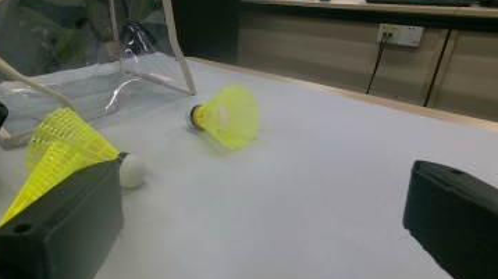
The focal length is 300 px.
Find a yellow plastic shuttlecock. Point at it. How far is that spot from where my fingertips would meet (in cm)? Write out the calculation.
Where the fingertips would meet: pixel (260, 168), depth ≈ 11.2 cm
Yellow plastic shuttlecock: pixel (227, 115), depth ≈ 33.5 cm
Ahead = object depth - fingertip depth = 33.5 - 11.2 = 22.3 cm
Right of the fingertips ≈ -1.9 cm
Down from the fingertips ≈ -4.5 cm
Distance = √(ahead² + right² + down²) = √(22.3² + (-1.9)² + (-4.5)²) = 22.8 cm
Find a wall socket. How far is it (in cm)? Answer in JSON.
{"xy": [405, 34], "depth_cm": 127.2}
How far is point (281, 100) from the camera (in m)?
0.434
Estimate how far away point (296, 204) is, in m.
0.231
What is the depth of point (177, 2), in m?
1.081
